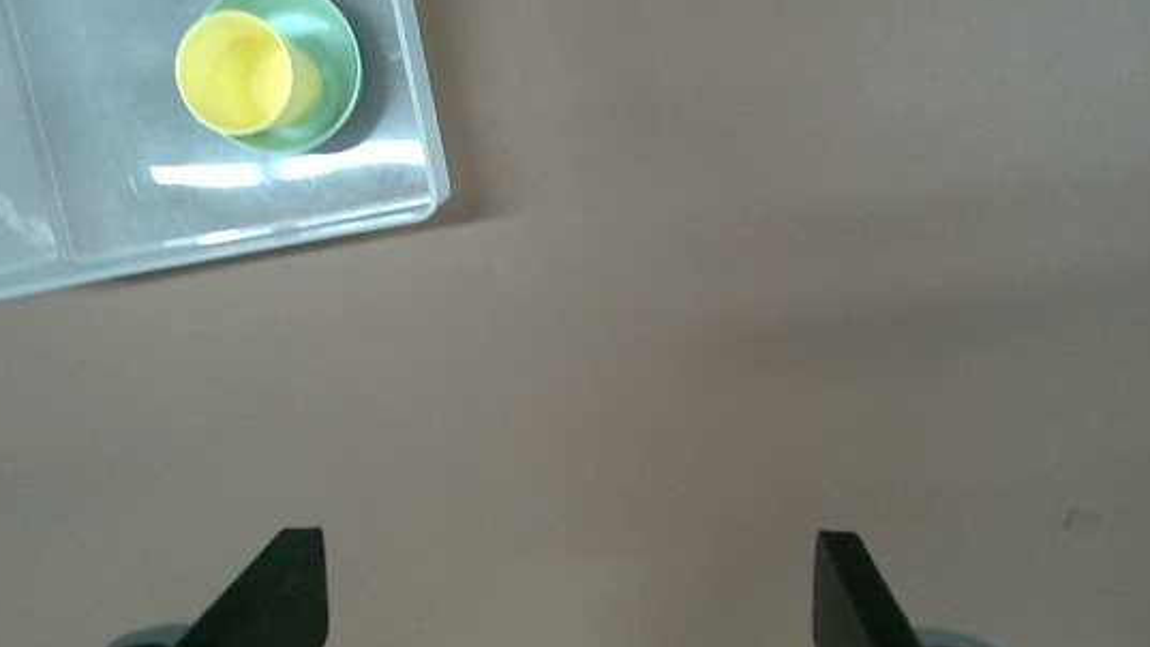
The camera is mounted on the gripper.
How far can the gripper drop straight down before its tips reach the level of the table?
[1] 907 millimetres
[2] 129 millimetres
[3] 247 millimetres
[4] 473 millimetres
4

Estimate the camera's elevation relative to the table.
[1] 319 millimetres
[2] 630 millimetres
2

